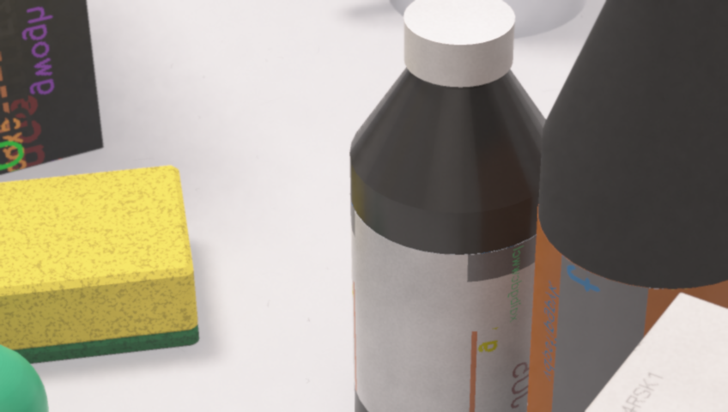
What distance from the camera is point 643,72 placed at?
15.86 inches

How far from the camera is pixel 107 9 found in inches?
30.63

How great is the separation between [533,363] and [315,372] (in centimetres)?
12.4

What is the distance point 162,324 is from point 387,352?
0.097 m

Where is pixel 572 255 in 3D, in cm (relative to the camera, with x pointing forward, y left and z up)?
(43.0, -5.1, -1.2)

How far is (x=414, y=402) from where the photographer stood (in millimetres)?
519

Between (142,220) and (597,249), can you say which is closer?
(597,249)

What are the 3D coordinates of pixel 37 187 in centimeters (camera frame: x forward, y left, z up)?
(60.8, 11.2, 0.6)

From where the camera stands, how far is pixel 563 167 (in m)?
0.422

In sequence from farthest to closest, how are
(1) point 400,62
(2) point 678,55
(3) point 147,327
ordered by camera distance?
(1) point 400,62, (3) point 147,327, (2) point 678,55

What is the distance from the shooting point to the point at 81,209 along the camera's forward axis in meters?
0.597

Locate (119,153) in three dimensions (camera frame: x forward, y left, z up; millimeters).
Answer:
(683, 94, 20)

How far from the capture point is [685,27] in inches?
15.64

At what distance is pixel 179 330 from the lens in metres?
0.584

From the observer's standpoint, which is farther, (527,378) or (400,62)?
(400,62)

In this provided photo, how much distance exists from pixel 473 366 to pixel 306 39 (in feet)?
0.912

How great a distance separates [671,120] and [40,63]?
0.315m

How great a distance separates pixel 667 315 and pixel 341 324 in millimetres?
270

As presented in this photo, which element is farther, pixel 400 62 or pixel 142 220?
pixel 400 62

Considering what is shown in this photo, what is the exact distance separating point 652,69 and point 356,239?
13.2 centimetres

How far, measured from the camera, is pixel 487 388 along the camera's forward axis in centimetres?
51.5

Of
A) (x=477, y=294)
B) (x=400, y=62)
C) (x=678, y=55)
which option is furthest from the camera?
(x=400, y=62)

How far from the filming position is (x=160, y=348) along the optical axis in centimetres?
58.5
